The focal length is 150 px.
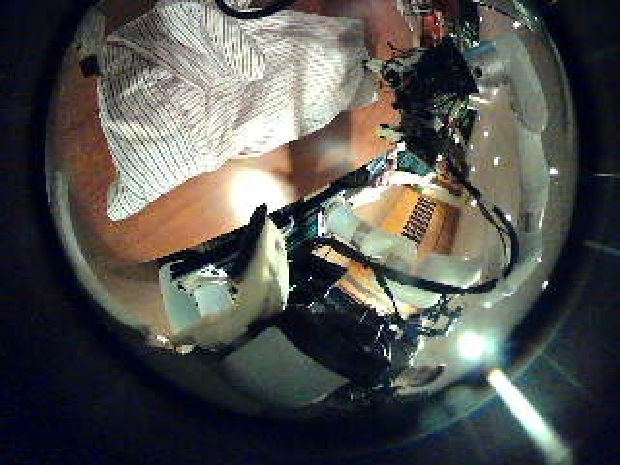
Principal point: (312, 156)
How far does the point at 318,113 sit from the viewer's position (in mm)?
227

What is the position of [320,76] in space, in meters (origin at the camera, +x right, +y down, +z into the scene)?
(0.013, -0.120, 0.201)

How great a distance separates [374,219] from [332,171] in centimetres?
436.8

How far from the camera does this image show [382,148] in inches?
20.91

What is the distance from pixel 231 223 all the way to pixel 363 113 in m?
0.381

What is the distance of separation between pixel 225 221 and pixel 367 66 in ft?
1.267

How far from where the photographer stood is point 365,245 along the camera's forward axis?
0.377 m

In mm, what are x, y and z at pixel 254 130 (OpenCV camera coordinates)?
(-64, -29, 156)

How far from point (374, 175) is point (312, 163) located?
0.748 m

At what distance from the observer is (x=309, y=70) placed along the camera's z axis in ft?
0.604

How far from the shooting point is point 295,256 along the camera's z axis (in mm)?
466

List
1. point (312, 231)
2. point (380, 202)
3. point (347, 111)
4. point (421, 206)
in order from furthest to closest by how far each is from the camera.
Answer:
point (421, 206) → point (380, 202) → point (312, 231) → point (347, 111)

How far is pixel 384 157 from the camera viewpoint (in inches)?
36.29

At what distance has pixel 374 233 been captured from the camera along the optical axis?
385 mm

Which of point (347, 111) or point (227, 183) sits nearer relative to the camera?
point (227, 183)

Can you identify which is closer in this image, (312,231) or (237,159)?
(237,159)

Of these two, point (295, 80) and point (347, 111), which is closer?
point (295, 80)

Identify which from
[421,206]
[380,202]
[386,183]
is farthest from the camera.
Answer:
[421,206]

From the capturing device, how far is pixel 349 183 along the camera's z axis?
0.930m

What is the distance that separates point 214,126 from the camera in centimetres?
11.8

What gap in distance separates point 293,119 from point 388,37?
1.489 ft

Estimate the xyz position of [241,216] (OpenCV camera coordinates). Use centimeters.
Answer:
(-11.6, 9.7, 21.6)

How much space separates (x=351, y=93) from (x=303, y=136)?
4.73 inches
